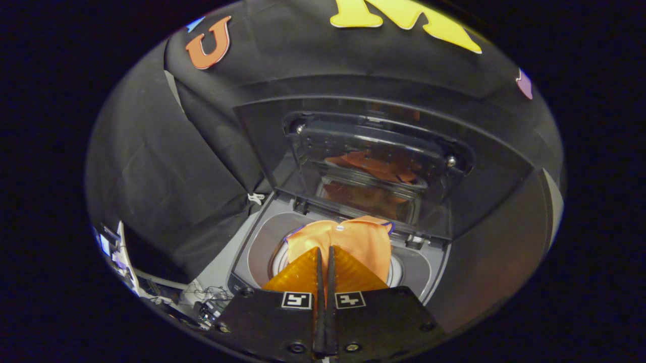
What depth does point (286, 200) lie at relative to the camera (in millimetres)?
292

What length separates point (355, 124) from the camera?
0.126m

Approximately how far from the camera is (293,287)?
0.079 m

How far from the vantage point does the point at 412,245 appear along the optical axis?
235 mm

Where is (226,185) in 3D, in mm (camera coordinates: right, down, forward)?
(-724, 11, 1001)

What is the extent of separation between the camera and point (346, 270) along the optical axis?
10.1cm

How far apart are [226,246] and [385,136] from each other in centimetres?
151.3

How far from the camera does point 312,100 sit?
122 mm

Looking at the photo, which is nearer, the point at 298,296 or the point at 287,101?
the point at 298,296

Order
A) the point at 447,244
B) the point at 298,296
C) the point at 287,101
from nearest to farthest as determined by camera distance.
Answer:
1. the point at 298,296
2. the point at 287,101
3. the point at 447,244

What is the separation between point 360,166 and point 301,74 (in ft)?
1.420

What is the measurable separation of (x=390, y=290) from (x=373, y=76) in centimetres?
47.7

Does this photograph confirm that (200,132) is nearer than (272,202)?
No

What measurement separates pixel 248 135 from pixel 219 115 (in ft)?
2.424

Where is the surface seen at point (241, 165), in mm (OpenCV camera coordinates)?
(-589, -148, 1003)

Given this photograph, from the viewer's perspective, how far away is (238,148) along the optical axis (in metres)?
0.890

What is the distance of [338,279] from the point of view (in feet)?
0.294
